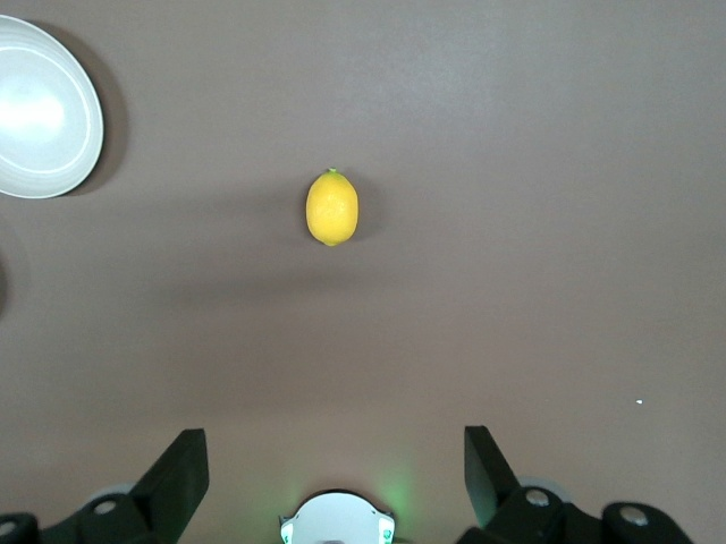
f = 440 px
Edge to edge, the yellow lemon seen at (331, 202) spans 6 centimeters.
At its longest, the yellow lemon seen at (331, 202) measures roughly 9 centimeters.
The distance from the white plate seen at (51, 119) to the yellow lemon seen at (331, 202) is 35 centimeters.
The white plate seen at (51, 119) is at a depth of 52 centimeters.
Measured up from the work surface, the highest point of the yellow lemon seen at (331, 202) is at 7 centimeters.
